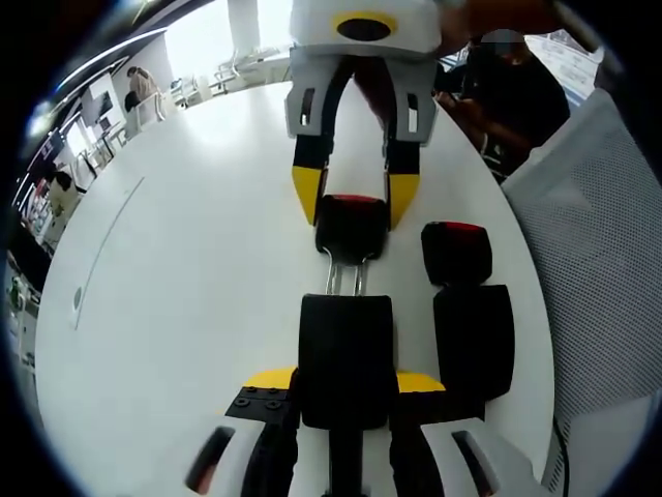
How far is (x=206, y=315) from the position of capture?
0.136 metres

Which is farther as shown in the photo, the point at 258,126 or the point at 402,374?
the point at 258,126

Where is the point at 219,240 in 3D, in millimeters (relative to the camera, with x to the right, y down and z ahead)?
(-105, -20, 167)

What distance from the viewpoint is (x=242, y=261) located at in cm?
15.7

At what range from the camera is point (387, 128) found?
12.4 centimetres

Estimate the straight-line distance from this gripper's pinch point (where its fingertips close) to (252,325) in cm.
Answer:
6.8

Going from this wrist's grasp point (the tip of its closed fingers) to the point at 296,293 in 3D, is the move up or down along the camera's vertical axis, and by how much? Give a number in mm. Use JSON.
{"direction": "up", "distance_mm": 38}

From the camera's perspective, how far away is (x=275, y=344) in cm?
12.9

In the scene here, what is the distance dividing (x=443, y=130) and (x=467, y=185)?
5.67 inches

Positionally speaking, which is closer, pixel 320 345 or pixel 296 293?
pixel 320 345

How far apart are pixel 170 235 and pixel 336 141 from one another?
0.219 metres

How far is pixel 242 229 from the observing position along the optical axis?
17.3cm

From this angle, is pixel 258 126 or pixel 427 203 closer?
pixel 427 203

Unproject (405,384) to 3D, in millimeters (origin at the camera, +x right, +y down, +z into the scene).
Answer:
(28, 54, 84)

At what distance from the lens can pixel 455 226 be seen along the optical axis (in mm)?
139

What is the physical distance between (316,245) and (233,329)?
83 mm

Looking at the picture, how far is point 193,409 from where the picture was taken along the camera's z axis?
0.331ft

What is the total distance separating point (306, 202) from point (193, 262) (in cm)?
11.0

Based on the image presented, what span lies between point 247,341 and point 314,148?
13.4 centimetres

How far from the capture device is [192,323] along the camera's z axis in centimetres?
13.2

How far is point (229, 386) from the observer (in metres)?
0.113

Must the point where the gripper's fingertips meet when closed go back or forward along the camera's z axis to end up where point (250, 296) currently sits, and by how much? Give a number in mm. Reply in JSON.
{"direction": "forward", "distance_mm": 28}

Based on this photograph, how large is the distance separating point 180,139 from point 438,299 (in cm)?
50.8

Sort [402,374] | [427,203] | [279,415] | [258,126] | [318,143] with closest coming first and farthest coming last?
[279,415] → [402,374] → [318,143] → [427,203] → [258,126]

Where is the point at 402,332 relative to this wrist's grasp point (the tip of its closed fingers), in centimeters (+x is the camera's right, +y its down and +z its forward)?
(3.5, -1.4, 1.7)

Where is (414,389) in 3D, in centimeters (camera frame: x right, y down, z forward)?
(3.0, 5.4, 7.9)

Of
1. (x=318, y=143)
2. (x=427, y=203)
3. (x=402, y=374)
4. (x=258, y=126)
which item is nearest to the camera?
(x=402, y=374)
